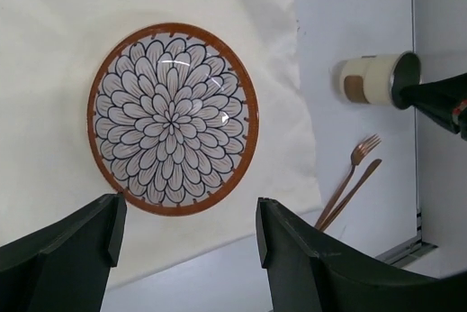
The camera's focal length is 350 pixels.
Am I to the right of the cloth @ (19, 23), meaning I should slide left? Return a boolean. True
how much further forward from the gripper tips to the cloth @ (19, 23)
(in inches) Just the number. 8.7
